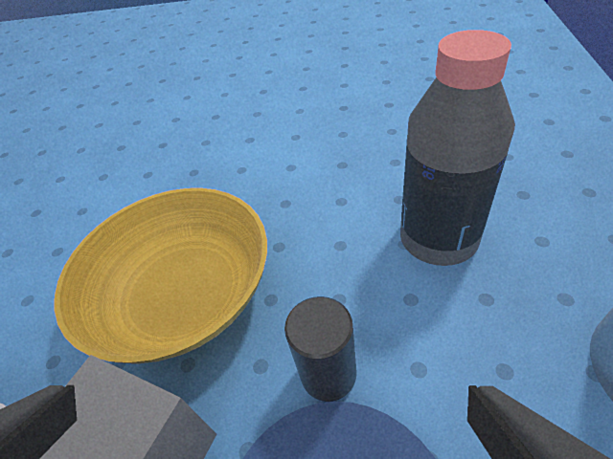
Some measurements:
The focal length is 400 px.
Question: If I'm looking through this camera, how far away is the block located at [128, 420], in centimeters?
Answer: Maybe 16.3 cm.

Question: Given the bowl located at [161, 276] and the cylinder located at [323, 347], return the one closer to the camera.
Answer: The cylinder is closer to the camera.

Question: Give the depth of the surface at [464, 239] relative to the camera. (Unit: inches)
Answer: That's 9.3 in.

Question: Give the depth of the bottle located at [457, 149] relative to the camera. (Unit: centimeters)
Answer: 19.0 cm or so.

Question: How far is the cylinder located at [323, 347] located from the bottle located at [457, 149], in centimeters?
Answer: That's roughly 11.0 cm.

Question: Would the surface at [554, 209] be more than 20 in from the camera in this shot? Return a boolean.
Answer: false

